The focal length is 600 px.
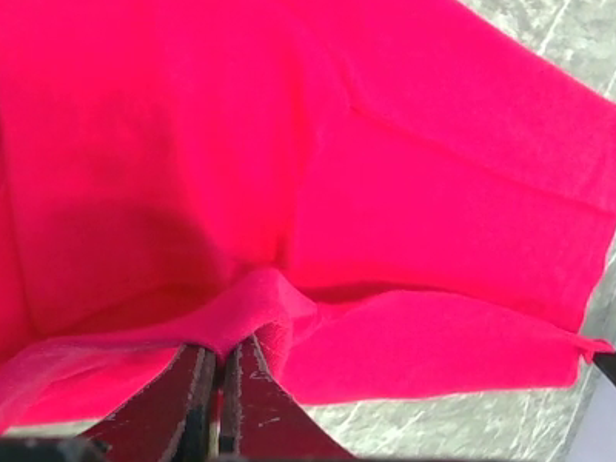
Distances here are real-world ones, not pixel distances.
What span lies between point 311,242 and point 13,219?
0.565 feet

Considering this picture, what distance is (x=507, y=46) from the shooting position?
1.398ft

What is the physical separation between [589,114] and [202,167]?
0.371 metres

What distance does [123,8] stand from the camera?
9.87 inches

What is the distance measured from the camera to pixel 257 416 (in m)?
0.087

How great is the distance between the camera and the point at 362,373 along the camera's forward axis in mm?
424

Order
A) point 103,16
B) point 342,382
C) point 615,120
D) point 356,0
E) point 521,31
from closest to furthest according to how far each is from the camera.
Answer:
1. point 103,16
2. point 356,0
3. point 342,382
4. point 521,31
5. point 615,120

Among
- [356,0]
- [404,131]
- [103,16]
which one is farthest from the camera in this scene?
[404,131]

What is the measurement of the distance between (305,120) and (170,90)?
0.266 ft

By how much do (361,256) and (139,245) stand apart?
159mm

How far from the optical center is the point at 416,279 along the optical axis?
44.0 cm

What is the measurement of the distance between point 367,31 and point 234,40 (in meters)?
0.087

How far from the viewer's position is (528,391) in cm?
62.5

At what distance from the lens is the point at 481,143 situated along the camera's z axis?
1.440ft

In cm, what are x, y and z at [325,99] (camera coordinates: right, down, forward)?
(0.9, -7.0, 33.0)

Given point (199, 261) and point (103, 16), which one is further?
point (199, 261)

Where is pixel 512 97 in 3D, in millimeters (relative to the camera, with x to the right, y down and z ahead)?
(143, -94, 447)

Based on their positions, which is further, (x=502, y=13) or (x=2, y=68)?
(x=502, y=13)

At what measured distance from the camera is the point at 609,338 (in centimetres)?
71.9

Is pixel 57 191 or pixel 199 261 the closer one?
pixel 57 191

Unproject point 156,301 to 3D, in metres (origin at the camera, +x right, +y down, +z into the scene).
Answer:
(-0.077, 0.035, 0.298)

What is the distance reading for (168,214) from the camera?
28.7 centimetres

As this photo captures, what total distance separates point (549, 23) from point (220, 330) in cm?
41.5
